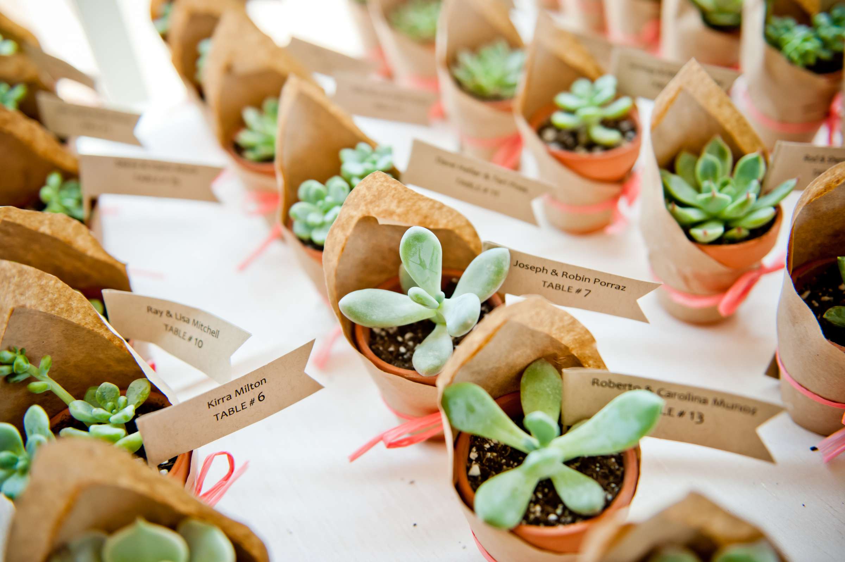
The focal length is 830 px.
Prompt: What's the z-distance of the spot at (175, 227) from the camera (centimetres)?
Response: 49.1

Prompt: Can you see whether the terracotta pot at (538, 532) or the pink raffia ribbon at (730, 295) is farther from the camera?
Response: pink raffia ribbon

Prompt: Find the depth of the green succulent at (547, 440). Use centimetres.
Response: 27.1

